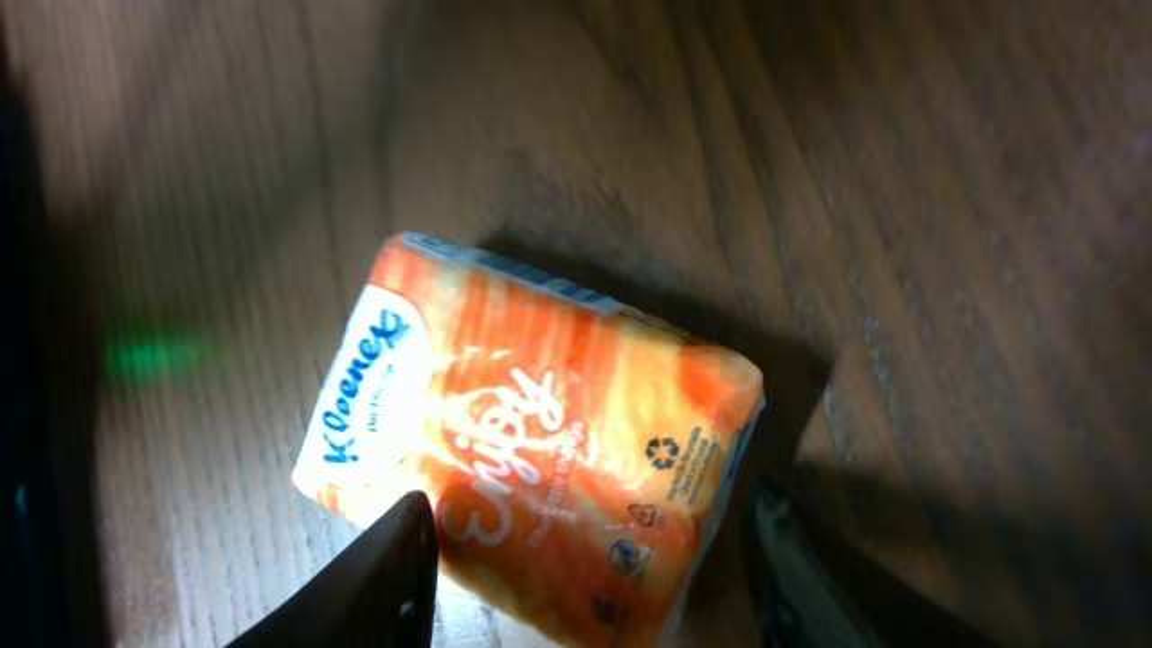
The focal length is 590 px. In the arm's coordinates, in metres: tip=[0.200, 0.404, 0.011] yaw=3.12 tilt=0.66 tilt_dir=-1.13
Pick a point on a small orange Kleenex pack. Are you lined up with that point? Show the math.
Small orange Kleenex pack: pixel (522, 402)
Spot straight below the gripper: (569, 536)
Offset right in the picture ≈ -0.006 m
Offset up in the picture ≈ 0.022 m
Picture right, in the arm's axes = (cos(yaw), sin(yaw)) = (cos(3.12), sin(3.12)) = (-1.000, 0.022)
Picture up, in the arm's axes = (-sin(yaw), cos(yaw)) = (-0.022, -1.000)
Move = offset right * picture right + offset up * picture up = -0.006 * (-1.000, 0.022) + 0.022 * (-0.022, -1.000) = (0.006, -0.022) m
Goal = tip + move = (0.200, 0.404) + (0.006, -0.022) = (0.206, 0.382) m
Distance to move = sqrt(0.006^2 + (-0.022)^2) = 0.023 m
Lined up (within 0.02 m)? 0.023 >= 0.02, so no
